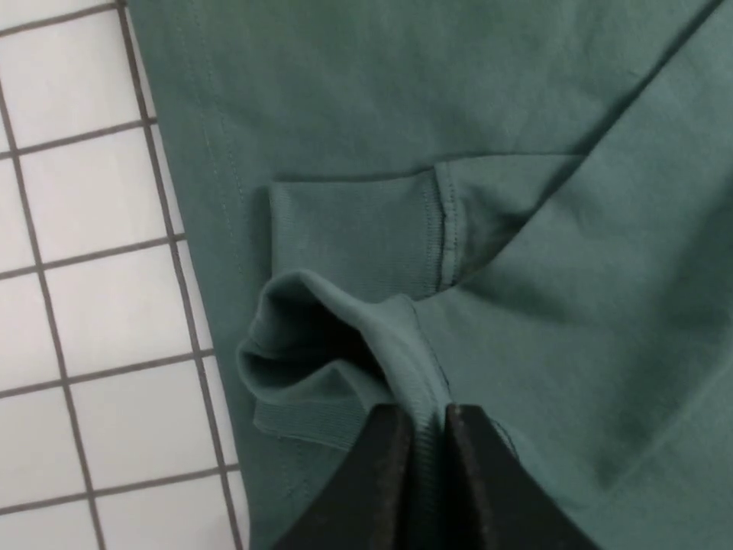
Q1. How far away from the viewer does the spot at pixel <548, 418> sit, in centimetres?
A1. Approx. 22.1 centimetres

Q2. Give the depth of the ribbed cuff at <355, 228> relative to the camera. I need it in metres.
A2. Approx. 0.227 metres

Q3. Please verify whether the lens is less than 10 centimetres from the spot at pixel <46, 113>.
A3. Nope

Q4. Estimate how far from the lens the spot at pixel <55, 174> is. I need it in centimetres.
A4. Approx. 24.5 centimetres

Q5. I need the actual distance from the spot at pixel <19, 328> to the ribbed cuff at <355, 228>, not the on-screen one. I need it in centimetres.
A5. Approx. 12.3 centimetres

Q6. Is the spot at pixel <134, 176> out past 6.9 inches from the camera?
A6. Yep

